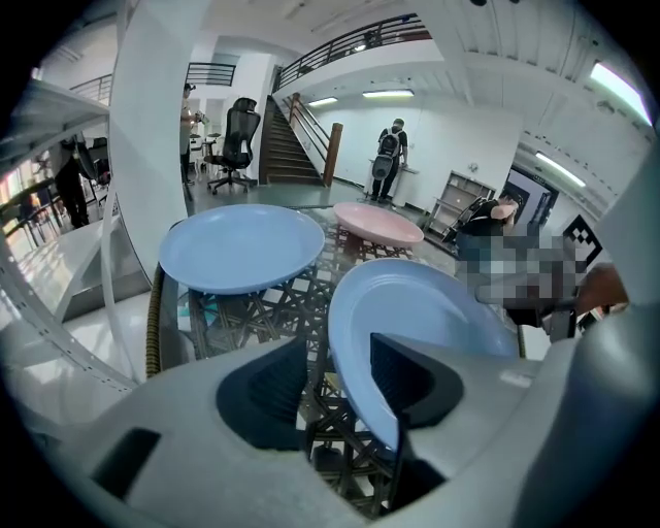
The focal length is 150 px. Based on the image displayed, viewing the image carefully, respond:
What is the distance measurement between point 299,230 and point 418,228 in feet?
1.082

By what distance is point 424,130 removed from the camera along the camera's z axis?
2333 mm

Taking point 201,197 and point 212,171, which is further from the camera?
point 212,171

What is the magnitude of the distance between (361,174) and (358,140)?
948 mm

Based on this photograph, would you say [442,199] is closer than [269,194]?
No

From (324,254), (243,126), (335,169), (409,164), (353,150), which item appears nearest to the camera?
(324,254)

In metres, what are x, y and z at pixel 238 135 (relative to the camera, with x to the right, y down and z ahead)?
(-1.130, -1.469, 1.355)

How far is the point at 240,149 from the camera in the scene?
4.774 ft

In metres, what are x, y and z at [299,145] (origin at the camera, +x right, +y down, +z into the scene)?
(-0.855, -2.760, 3.195)

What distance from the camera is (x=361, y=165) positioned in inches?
146.38

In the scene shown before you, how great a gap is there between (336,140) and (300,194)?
1514 mm

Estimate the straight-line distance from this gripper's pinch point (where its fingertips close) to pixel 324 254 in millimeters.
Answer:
196

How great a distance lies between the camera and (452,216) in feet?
8.108

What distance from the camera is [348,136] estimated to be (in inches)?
144.43

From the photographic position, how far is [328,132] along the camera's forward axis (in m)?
4.094

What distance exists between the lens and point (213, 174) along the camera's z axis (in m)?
2.259

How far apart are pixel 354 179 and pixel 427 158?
2.016 m

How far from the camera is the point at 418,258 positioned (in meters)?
0.357

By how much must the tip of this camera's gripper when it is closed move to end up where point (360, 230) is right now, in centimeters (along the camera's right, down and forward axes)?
(4.4, -11.5, 20.3)

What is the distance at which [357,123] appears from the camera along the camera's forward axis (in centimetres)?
332.2

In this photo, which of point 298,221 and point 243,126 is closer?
point 298,221

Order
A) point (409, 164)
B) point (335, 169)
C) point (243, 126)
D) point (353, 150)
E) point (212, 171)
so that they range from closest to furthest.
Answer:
point (243, 126) < point (212, 171) < point (409, 164) < point (353, 150) < point (335, 169)

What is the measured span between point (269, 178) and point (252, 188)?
504 mm

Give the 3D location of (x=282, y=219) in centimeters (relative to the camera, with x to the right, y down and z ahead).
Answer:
(-10.7, -8.3, 29.8)

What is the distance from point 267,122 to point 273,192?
3.649 ft

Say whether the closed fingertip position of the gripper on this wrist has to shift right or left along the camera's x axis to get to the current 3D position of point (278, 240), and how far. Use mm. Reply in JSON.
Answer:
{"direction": "left", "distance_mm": 110}
